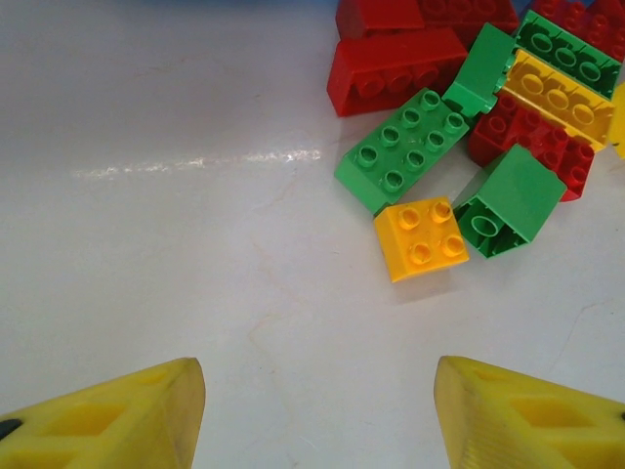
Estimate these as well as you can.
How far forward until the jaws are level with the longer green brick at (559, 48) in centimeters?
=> approximately 18.3 cm
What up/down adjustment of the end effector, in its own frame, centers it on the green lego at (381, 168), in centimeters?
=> 2.3 cm up
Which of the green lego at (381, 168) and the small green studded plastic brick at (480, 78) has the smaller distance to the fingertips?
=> the green lego
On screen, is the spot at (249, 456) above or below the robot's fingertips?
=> below
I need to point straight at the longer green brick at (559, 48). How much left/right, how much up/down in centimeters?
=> 14.3 cm to the right; 7.4 cm up
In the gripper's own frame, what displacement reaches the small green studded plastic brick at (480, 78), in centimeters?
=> 7.9 cm to the right; 6.0 cm up; 13.2 cm forward
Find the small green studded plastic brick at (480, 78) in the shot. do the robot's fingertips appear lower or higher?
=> lower
